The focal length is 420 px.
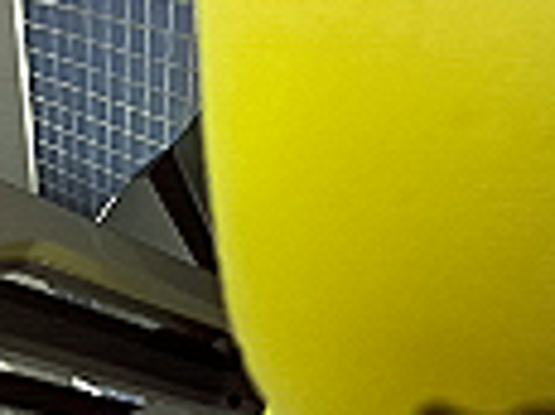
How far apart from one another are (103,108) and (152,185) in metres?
0.506

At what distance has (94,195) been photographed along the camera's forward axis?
1.015 meters

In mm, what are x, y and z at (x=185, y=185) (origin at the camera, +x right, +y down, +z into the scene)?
(-109, -26, 511)

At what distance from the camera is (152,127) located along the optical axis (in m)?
0.850

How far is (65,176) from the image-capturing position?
1.050 meters

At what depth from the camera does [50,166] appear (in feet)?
3.493

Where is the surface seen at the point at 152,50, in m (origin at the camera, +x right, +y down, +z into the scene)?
(-0.228, -0.287, 0.788)

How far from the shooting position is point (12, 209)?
219 mm

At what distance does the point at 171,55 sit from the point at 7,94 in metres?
0.487

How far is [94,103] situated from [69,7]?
0.189 meters

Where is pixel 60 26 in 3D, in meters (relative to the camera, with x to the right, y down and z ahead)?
(-0.446, -0.374, 0.896)

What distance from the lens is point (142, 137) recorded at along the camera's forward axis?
873mm

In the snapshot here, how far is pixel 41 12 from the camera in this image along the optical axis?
91.2cm

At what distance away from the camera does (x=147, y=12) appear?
2.516ft

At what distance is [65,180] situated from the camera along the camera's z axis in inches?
41.55

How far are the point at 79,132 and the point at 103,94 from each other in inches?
5.27

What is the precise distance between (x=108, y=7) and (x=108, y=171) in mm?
337
